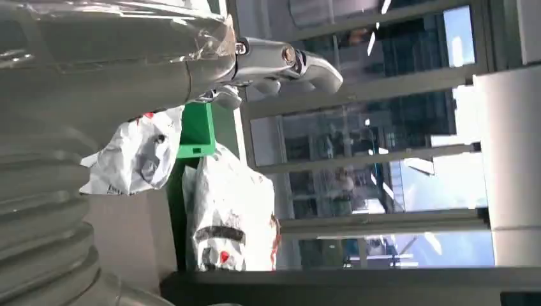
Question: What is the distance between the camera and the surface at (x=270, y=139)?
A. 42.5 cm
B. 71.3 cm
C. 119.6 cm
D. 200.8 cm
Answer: D

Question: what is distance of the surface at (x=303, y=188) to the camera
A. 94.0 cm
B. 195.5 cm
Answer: B

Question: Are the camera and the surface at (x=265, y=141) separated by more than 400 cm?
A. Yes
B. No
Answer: B

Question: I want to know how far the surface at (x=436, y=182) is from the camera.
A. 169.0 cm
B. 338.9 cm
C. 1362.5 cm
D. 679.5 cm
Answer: A

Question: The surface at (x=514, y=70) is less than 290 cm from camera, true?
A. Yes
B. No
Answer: A

